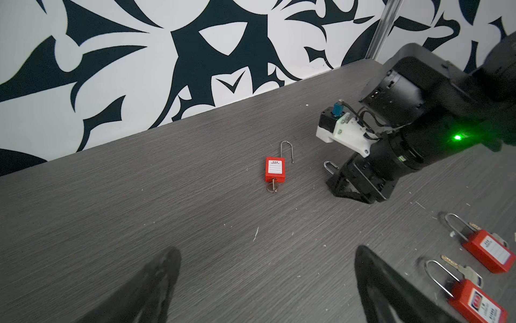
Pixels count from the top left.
[request] On which side of the small key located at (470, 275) does the gripper appear in the picture, right or left?
[reply] Left.
[request] In a straight line, is the red padlock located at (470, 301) within 60 cm of where the gripper's fingertips are? Answer yes or no.
[reply] Yes.
